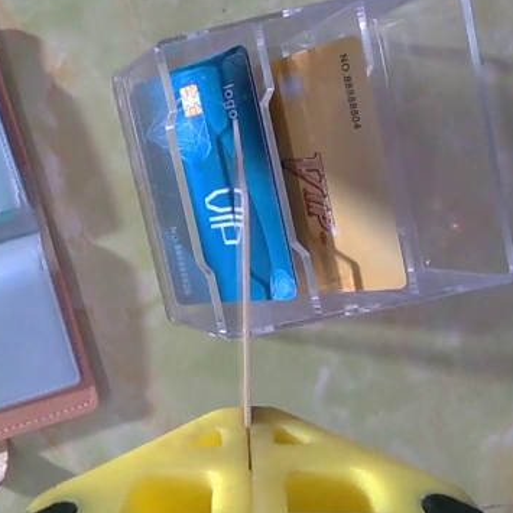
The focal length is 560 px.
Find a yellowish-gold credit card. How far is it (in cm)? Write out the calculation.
Pixel: (322, 107)
Edges: (310, 50), (361, 290)
Size in pixels = sqrt((361 - 310)^2 + (290 - 50)^2) = 245 px
Physical size: about 8.5 cm
Distance from the camera = focal length * physical size / size in pixels = 560 * 8.5 / 245 = 19.4 cm
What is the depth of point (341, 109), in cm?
18.8
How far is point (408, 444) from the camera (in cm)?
25.4
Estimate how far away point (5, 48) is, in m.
0.219
